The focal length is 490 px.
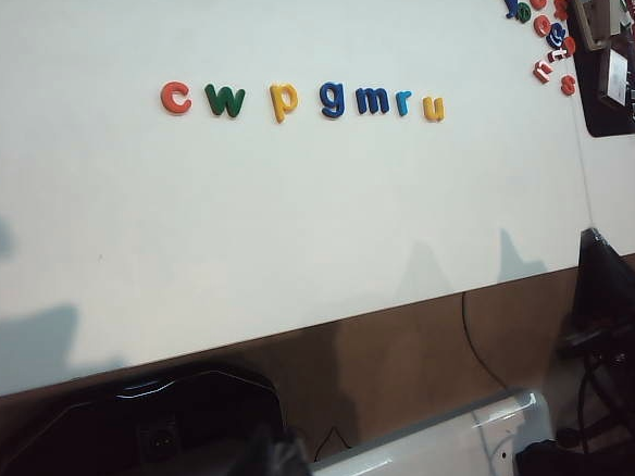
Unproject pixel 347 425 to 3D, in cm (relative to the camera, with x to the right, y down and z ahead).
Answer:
(8.0, 50.0, 130.8)

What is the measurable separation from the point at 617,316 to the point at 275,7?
397 millimetres

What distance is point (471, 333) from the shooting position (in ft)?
5.045

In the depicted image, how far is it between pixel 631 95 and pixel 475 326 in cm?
99.5

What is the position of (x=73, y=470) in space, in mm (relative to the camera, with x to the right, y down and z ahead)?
(-445, 424, 902)

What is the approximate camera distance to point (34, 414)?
3.128 feet

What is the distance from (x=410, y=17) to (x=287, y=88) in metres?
0.174

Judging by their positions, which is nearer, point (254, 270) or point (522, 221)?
point (254, 270)

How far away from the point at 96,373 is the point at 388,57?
39.0cm

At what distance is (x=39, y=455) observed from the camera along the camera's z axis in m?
0.881

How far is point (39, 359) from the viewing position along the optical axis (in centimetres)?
33.6

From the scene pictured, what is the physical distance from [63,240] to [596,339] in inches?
16.49

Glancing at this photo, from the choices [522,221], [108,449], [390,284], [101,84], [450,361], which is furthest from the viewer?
[450,361]

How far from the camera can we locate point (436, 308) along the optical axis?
148.4 centimetres

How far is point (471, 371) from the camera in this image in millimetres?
1522

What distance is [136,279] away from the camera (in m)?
0.369

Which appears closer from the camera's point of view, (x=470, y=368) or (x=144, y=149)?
(x=144, y=149)

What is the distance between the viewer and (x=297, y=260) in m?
0.430

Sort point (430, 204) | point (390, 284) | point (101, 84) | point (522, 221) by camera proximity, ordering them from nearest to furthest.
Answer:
point (101, 84) → point (390, 284) → point (430, 204) → point (522, 221)

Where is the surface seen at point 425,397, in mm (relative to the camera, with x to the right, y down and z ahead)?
(316, 466, 1434)

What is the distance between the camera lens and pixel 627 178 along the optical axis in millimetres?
665

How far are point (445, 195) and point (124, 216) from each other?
31.5 cm

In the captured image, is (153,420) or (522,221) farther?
(153,420)
